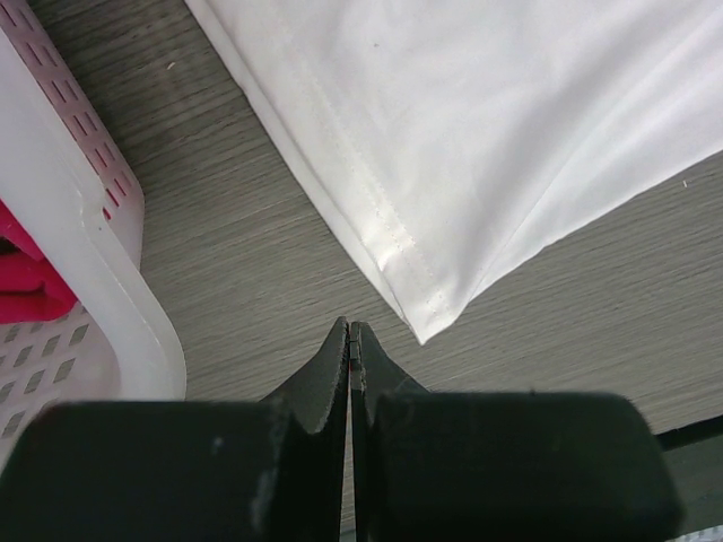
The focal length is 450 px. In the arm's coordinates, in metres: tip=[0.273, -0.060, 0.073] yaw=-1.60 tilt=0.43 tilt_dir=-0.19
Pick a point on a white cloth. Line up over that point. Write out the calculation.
White cloth: at (455, 134)
Where the gripper would land: (344, 254)
Offset right in the image ≈ 0.045 m
Offset up in the image ≈ 0.054 m
Image right, in the arm's axes = (cos(yaw), sin(yaw)) = (cos(-1.60), sin(-1.60)) = (-0.029, -1.000)
Image up, in the arm's axes = (-sin(yaw), cos(yaw)) = (1.000, -0.029)
Move = offset right × image right + offset up × image up = 0.045 × (-0.029, -1.000) + 0.054 × (1.000, -0.029) = (0.053, -0.047) m
New position = tip + move = (0.273, -0.060) + (0.053, -0.047) = (0.326, -0.107) m
Distance to move = √(0.053² + (-0.047)²) = 0.071 m
Lined up before the move (within 0.02 m)? 0.071 ≥ 0.02, so no
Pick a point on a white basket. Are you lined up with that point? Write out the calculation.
White basket: at (69, 185)
Where the gripper would land: (344, 254)
Offset right in the image ≈ -0.052 m
Offset up in the image ≈ 0.063 m
Image right, in the arm's axes = (cos(yaw), sin(yaw)) = (cos(-1.60), sin(-1.60)) = (-0.029, -1.000)
Image up, in the arm's axes = (-sin(yaw), cos(yaw)) = (1.000, -0.029)
Move = offset right × image right + offset up × image up = -0.052 × (-0.029, -1.000) + 0.063 × (1.000, -0.029) = (0.065, 0.050) m
New position = tip + move = (0.273, -0.060) + (0.065, 0.050) = (0.338, -0.010) m
Distance to move = √(0.065² + 0.050²) = 0.082 m
Lined up (within 0.02 m)? 0.082 ≥ 0.02, so no
